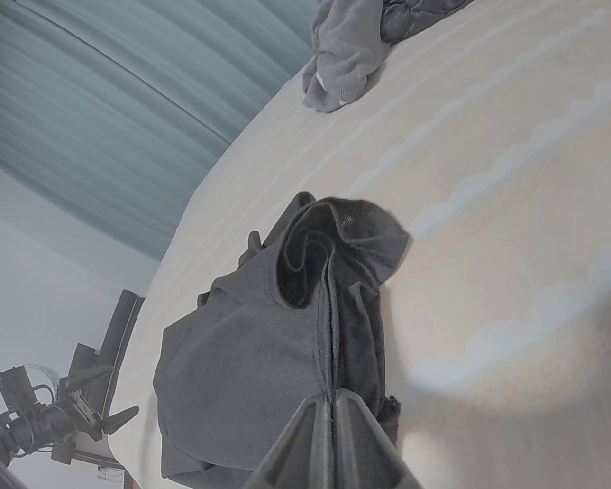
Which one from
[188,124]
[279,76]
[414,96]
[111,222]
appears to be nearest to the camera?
[414,96]

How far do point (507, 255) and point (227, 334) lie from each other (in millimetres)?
181

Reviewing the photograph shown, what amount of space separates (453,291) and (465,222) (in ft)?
0.123

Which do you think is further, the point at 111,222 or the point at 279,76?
the point at 111,222

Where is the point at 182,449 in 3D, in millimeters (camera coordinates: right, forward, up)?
(-105, 149, -163)

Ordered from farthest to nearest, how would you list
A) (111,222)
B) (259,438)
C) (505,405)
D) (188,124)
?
1. (111,222)
2. (188,124)
3. (259,438)
4. (505,405)

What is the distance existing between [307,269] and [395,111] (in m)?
0.180

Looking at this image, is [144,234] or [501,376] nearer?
[501,376]

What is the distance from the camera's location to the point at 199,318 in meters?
0.247

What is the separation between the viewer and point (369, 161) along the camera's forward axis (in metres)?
0.199

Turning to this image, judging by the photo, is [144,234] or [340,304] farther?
[144,234]

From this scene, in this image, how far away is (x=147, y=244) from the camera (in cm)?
230.3

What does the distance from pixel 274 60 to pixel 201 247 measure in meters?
1.292

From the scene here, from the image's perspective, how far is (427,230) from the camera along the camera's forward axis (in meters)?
0.124

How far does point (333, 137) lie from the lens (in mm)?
280

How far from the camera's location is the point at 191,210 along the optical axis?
1.105 m

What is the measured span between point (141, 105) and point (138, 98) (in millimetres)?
52

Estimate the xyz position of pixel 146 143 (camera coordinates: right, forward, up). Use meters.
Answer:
(-1.156, 1.568, 0.741)

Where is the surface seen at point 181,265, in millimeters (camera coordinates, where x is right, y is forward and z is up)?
(-328, 612, -50)

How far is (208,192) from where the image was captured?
0.883 m

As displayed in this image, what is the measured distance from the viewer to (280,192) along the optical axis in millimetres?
315

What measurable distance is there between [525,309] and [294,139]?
0.393m

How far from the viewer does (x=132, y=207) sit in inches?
77.25
